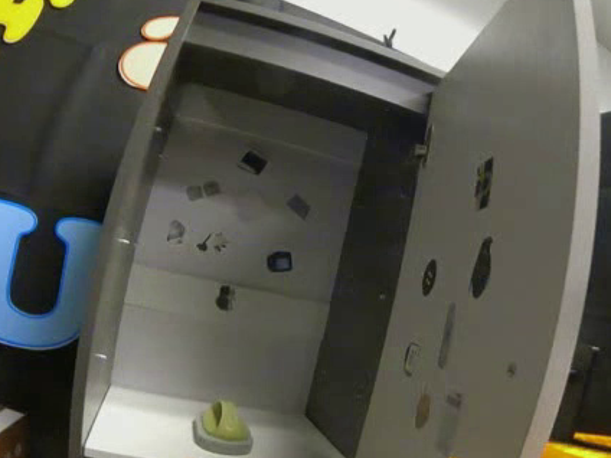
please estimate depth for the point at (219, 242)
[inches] 31.5 in
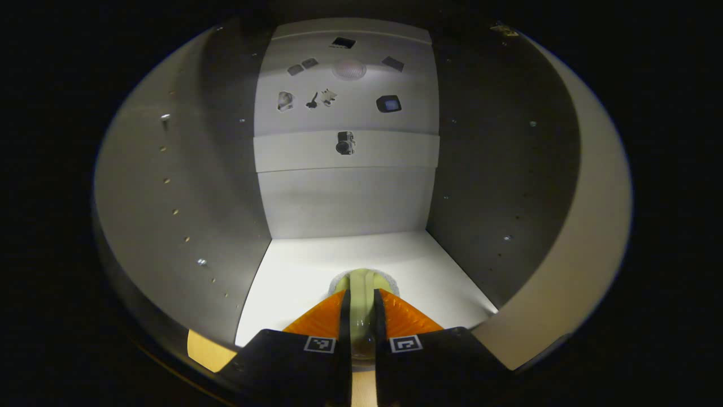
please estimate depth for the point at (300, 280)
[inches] 9.7 in
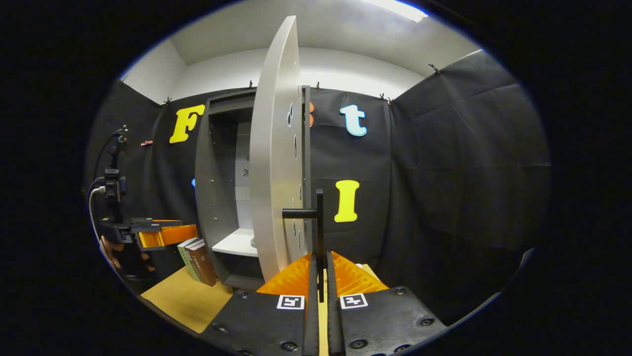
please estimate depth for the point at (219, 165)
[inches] 20.6 in
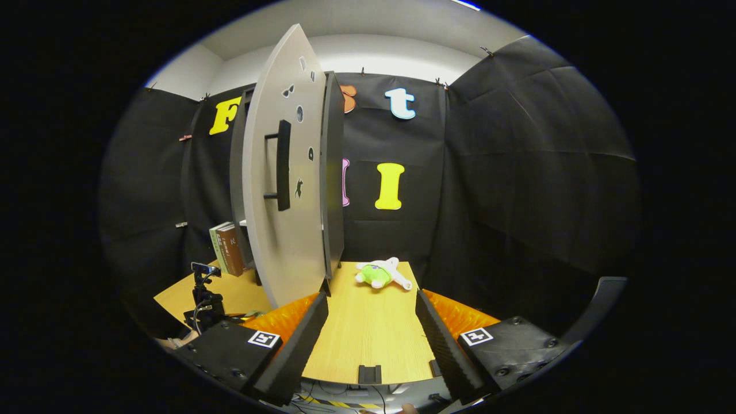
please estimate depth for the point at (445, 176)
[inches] 42.3 in
